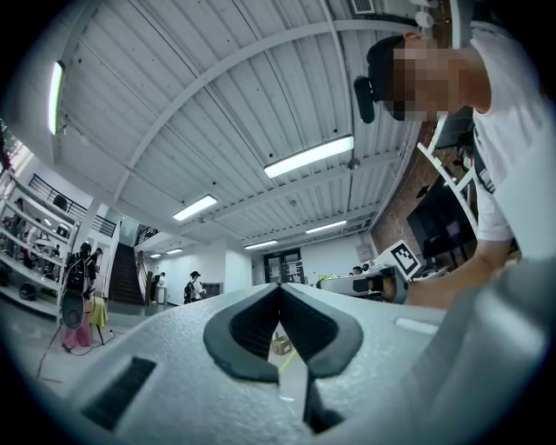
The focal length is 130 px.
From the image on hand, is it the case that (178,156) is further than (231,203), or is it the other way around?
(231,203)

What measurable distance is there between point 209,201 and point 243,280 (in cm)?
337.8

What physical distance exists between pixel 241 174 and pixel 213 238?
3187 mm

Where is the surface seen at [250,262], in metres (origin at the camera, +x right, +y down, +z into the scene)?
(-1.113, 1.656, 5.011)

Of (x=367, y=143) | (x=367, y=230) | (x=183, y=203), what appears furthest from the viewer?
(x=367, y=230)

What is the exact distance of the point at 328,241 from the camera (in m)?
4.927

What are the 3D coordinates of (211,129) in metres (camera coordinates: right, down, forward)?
(-0.915, -1.248, 1.462)

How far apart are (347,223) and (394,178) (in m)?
2.459

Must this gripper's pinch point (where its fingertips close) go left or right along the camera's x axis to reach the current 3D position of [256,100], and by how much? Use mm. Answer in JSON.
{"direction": "left", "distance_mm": 274}

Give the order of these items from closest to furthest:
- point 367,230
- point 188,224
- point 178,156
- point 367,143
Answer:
point 178,156, point 367,143, point 188,224, point 367,230

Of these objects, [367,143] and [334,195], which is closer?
[367,143]

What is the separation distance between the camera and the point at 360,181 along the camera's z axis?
2746 mm

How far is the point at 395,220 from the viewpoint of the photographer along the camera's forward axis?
110.23 inches

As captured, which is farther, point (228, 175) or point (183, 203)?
point (183, 203)

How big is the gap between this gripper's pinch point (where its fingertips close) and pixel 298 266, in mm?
4947

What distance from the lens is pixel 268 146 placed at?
184.2 cm

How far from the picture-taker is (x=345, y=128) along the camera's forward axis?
1617mm

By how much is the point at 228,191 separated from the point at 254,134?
1.331 metres

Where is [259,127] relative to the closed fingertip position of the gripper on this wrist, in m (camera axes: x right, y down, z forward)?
(-0.273, -1.331, 1.459)

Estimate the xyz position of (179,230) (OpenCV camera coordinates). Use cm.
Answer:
(-315.9, 33.0, 359.2)

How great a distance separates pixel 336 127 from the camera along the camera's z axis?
1610 mm

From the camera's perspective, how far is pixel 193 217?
3255mm

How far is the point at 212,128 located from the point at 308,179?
6.001 feet

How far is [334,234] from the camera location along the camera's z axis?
4776mm

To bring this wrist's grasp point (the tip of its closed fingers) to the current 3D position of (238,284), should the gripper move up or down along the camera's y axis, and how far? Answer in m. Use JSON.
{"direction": "down", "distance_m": 2.136}

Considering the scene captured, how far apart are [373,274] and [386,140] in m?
2.853

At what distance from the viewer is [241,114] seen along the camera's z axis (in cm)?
137.6
